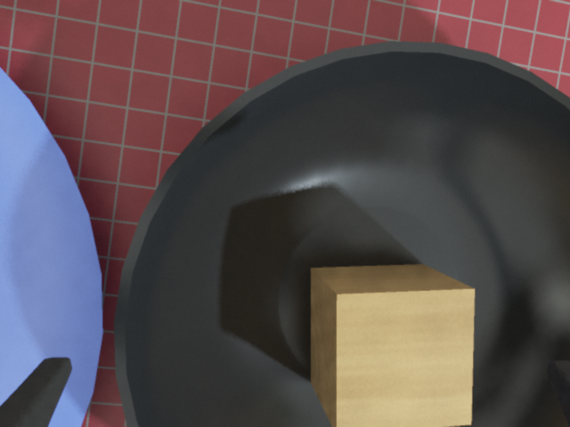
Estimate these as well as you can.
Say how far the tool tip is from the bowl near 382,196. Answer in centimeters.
10.7 centimeters
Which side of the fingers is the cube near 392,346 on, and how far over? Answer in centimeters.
right: 2.6 centimeters
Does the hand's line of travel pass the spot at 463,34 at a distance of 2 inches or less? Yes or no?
no
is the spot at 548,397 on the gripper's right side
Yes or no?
yes
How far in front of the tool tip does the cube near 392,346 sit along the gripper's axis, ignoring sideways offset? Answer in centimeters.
4.6 centimeters
